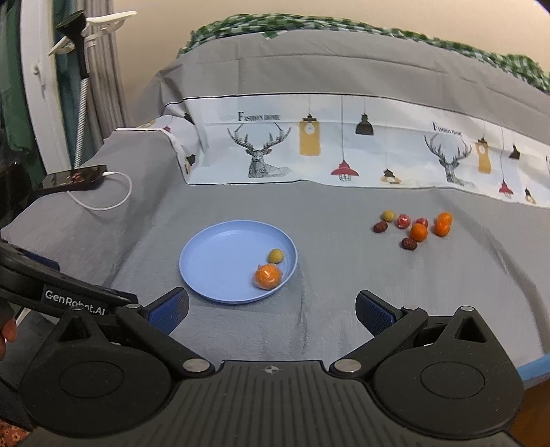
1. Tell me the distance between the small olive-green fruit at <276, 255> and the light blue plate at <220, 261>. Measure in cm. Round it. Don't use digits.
Ten centimetres.
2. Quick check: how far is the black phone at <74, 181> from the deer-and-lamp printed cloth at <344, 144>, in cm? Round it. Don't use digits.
Seventy centimetres.
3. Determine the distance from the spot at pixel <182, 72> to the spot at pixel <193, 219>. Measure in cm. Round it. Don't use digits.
Fifty-two centimetres.
